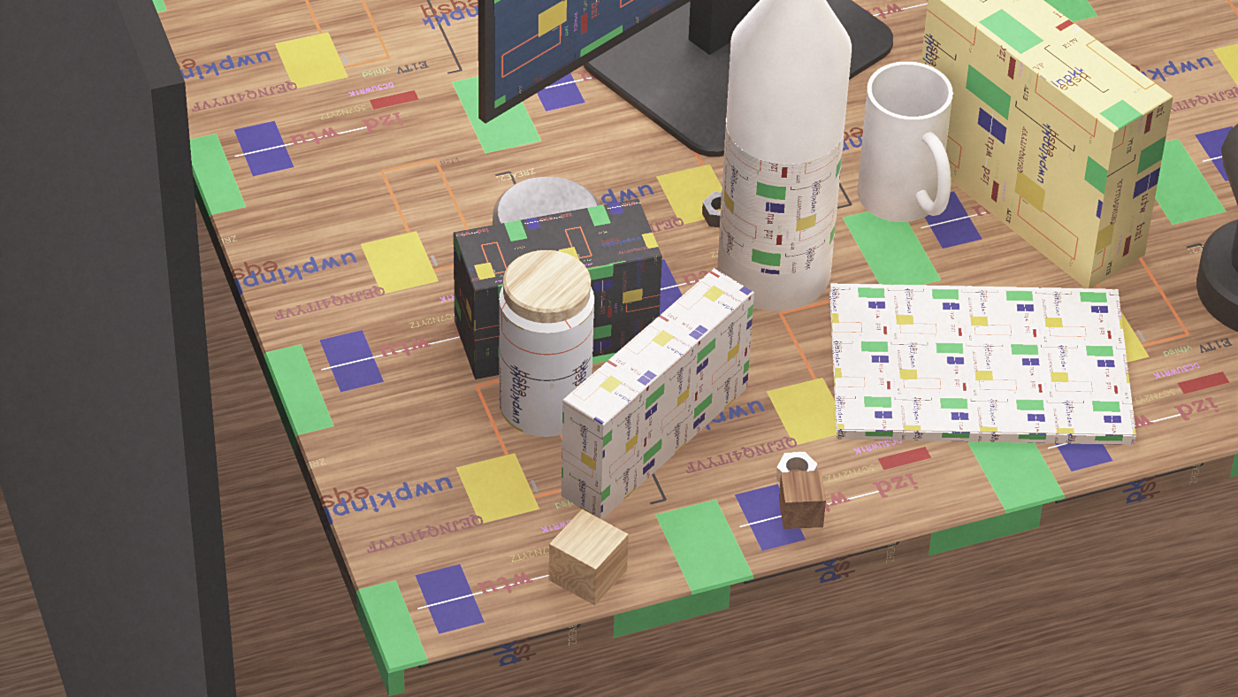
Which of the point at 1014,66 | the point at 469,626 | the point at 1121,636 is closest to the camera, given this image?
the point at 469,626

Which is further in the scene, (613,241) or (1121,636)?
(1121,636)

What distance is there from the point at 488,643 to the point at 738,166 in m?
0.412

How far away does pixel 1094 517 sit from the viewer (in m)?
3.795

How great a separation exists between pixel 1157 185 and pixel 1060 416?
20.8 centimetres

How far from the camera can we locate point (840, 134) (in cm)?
272.4

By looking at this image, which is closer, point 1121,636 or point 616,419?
point 616,419

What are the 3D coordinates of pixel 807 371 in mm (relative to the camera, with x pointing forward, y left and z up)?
(2781, -142, -18)

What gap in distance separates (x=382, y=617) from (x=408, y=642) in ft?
0.097

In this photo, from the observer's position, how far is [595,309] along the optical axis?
274.8 cm

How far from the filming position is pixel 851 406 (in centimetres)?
274.3

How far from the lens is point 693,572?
264.3 cm

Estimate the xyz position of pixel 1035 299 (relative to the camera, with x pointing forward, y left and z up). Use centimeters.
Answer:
(282.5, -31.9, 3.8)

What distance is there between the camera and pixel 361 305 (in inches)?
110.93

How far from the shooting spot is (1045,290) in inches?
111.47

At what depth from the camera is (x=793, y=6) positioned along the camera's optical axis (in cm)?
263.6

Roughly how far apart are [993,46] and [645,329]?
365 millimetres
